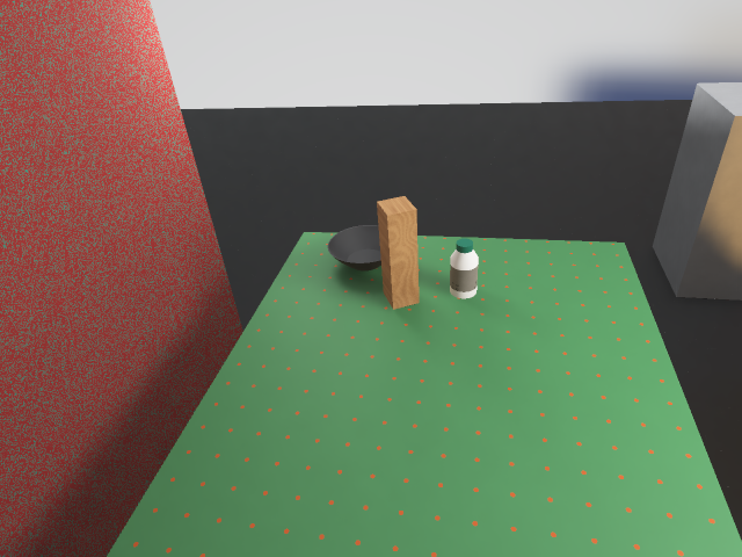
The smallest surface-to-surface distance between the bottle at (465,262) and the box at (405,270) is 7 cm.
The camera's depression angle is 34 deg.
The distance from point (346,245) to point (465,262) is 30 cm.
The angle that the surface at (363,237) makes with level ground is 47 deg.
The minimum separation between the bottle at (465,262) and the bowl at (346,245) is 12 cm.
